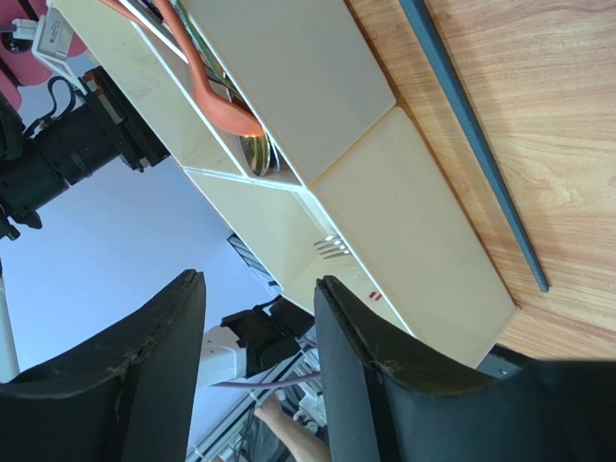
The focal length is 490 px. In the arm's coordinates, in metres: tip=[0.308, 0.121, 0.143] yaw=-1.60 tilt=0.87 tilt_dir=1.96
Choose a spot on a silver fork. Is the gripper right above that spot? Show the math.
Silver fork: at (329, 252)
Where the gripper would land: (514, 39)
Error right in the image ≈ -0.033 m
Error up in the image ≈ -0.327 m
Image right, in the arm's axes = (cos(yaw), sin(yaw)) = (cos(-1.60), sin(-1.60)) = (-0.029, -1.000)
Image up, in the arm's axes = (-sin(yaw), cos(yaw)) = (1.000, -0.029)
Move = error right * image right + error up * image up = -0.033 * (-0.029, -1.000) + (-0.327) * (1.000, -0.029) = (-0.326, 0.042) m
Goal = tip + move = (0.308, 0.121) + (-0.326, 0.042) = (-0.018, 0.163) m
Distance to move = sqrt((-0.326)^2 + 0.042^2) = 0.329 m
Lined up (within 0.02 m)? 0.329 >= 0.02, so no
